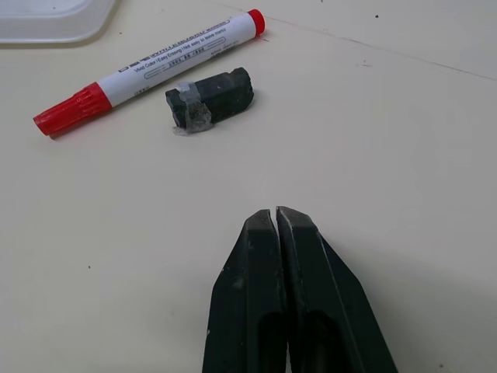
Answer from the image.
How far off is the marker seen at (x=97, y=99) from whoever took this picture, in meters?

Approx. 0.142 m

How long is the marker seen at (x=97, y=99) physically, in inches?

Approx. 5.1 in

